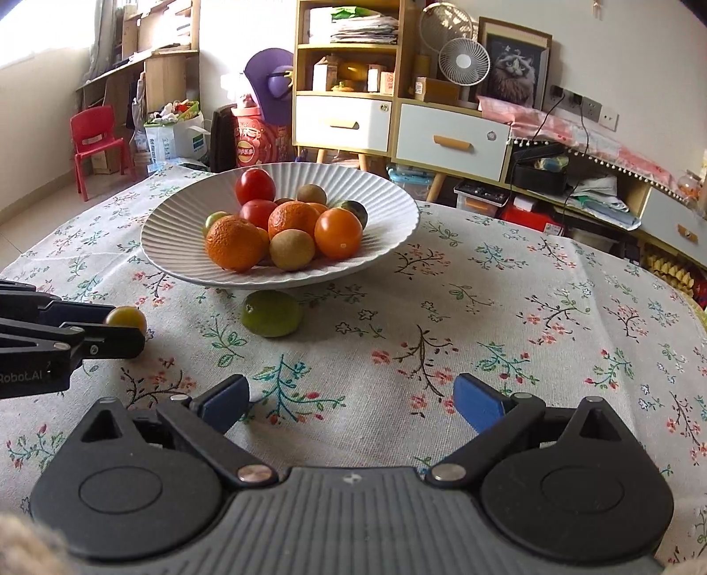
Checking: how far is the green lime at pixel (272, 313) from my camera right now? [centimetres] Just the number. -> 17.6
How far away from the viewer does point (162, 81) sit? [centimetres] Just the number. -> 123.0
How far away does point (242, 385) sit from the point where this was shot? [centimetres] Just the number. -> 12.4
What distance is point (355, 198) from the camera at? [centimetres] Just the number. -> 28.1
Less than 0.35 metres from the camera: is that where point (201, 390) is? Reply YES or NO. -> YES.
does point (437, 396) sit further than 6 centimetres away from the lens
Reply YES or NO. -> YES.
